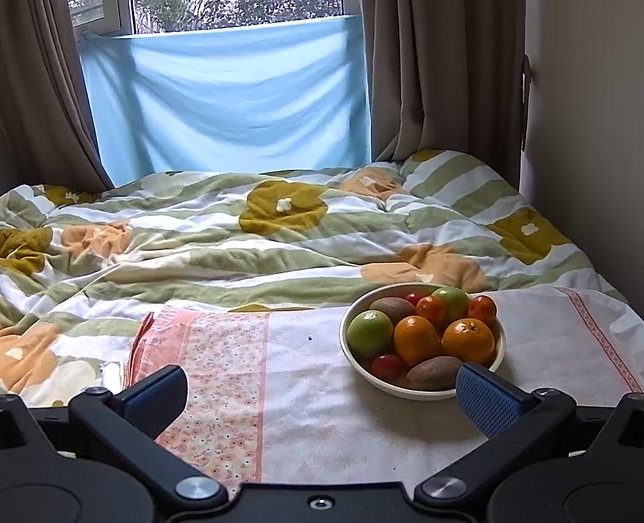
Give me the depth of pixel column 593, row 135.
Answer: about 1.08 metres
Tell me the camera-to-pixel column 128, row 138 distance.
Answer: about 1.63 metres
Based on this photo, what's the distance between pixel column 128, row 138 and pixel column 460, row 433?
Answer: about 1.74 metres
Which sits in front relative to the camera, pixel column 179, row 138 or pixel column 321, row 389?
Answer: pixel column 321, row 389
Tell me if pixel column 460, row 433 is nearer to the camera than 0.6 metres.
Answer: yes
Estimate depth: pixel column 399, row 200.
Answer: about 1.27 metres
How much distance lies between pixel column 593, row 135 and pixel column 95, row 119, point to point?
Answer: about 1.91 metres
